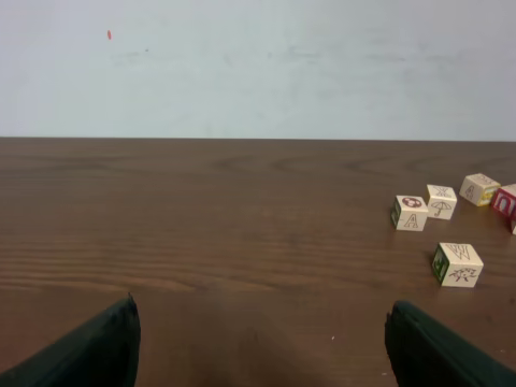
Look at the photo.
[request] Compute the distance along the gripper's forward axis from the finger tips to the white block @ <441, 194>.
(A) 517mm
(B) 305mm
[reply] (B) 305mm
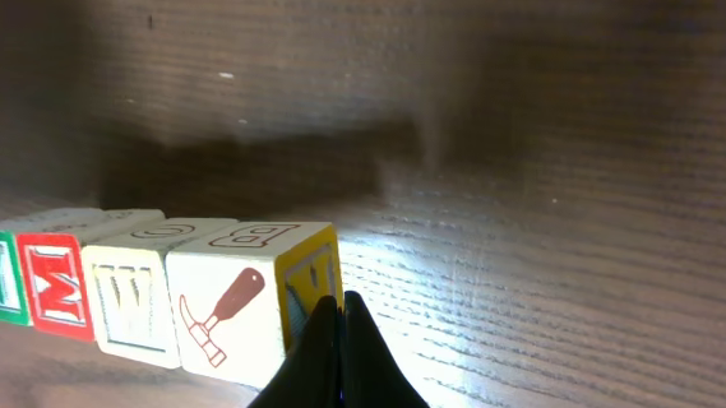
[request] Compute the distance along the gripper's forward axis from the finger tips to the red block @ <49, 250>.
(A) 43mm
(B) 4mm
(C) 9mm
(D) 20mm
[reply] (D) 20mm
